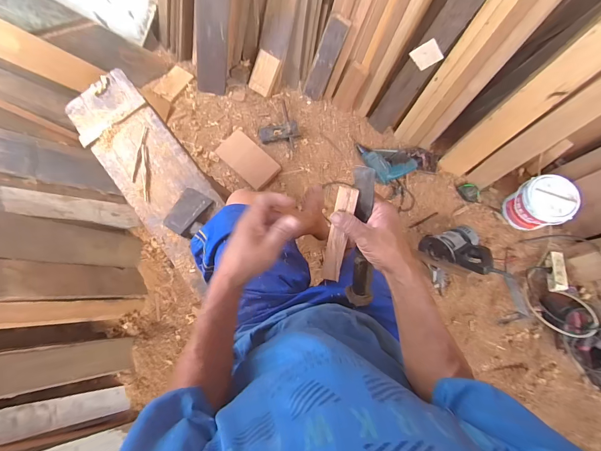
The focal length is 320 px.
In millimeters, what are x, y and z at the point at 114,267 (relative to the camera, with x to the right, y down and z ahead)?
(-640, 145, 1083)

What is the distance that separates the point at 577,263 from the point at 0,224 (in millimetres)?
1992

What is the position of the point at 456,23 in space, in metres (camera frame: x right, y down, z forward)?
(0.469, -0.607, 0.947)

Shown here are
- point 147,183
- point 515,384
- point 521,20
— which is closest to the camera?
point 147,183

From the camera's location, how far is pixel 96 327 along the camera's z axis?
1.060 metres

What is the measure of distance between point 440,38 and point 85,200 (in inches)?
50.57

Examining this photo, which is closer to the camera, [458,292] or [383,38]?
[383,38]

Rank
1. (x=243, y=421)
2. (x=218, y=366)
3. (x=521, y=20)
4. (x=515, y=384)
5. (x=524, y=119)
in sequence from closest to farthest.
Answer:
(x=243, y=421) → (x=218, y=366) → (x=521, y=20) → (x=524, y=119) → (x=515, y=384)

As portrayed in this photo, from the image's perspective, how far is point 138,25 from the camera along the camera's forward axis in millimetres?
1400

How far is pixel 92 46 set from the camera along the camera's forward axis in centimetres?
123.3

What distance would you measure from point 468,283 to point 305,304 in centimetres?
98.2

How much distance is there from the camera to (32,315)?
0.845 meters

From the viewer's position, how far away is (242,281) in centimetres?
43.6

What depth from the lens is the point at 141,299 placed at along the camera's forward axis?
3.813ft

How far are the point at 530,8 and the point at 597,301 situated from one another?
1.234m

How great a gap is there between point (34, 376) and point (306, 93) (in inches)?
53.77

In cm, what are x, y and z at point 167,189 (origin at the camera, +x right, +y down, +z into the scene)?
(-32.7, -8.9, 77.9)

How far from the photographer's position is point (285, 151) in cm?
142.1

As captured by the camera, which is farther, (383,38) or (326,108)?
(326,108)

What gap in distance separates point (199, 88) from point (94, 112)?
2.140ft

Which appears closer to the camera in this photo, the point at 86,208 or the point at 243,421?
the point at 243,421

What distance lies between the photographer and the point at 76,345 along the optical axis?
2.903 ft

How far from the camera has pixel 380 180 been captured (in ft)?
4.525
